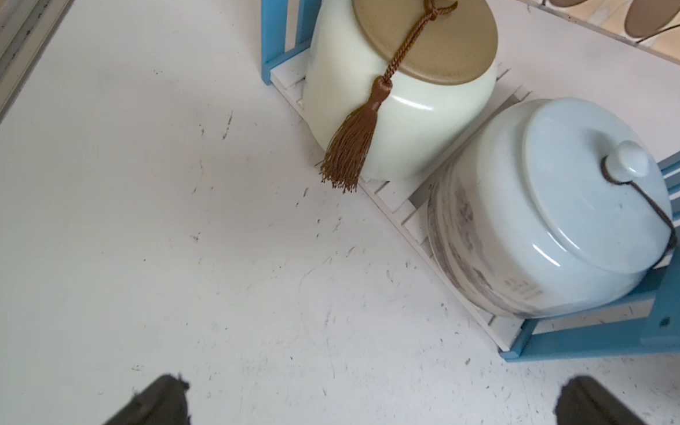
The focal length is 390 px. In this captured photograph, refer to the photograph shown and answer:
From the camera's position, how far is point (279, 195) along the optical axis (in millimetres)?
298

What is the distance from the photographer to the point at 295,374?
26.5 centimetres

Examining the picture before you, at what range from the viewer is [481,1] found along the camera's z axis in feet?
0.759

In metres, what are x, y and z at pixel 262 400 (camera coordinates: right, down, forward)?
(-0.046, 0.108, 0.257)

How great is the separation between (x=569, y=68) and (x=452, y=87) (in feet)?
0.976

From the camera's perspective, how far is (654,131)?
0.422m

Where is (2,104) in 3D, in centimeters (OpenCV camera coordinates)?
(-23.9, -7.4, 29.7)

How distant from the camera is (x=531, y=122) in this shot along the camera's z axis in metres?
0.205

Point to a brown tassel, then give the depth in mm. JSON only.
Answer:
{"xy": [352, 141], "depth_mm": 251}

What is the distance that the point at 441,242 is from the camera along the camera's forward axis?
0.263m

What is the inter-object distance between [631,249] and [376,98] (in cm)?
15.9

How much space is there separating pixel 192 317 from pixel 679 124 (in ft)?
1.870

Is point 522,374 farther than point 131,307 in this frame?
Yes

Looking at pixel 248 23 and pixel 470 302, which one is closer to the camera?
pixel 470 302

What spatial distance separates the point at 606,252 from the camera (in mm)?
191

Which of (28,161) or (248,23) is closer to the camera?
(28,161)

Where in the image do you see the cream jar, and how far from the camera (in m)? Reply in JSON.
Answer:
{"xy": [400, 83], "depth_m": 0.218}

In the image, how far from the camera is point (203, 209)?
28.3 centimetres

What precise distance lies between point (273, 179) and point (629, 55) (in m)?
0.490
